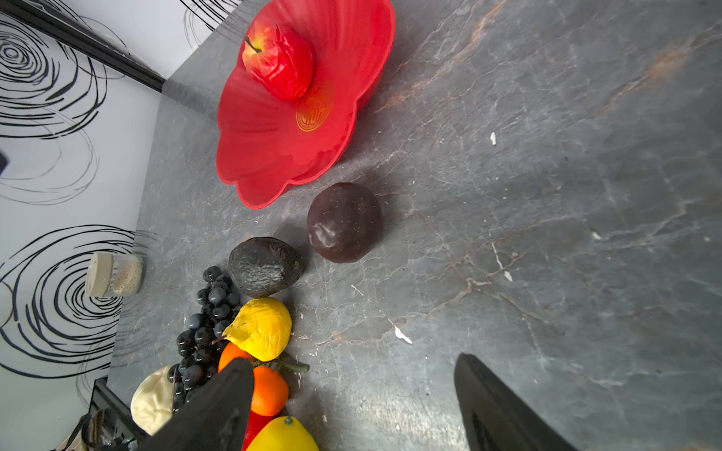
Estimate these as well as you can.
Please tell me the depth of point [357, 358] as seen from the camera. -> Its depth is about 211 mm.
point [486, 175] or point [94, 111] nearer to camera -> I'd say point [486, 175].
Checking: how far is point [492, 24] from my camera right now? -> Close to 194 mm.
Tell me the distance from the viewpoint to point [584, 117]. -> About 151 mm.
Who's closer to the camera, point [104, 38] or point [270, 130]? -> That's point [270, 130].
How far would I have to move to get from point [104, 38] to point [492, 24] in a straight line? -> Roughly 898 mm.
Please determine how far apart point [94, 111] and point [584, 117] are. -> They're about 932 mm apart.
